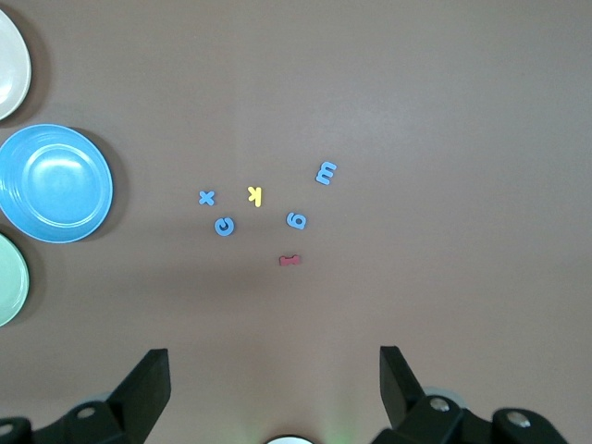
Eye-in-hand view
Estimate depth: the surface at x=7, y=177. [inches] 23.6 in.
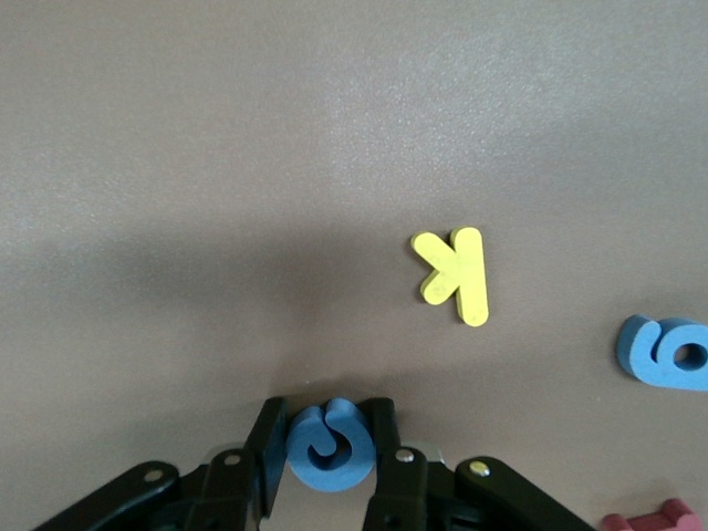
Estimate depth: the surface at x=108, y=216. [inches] 5.7 in.
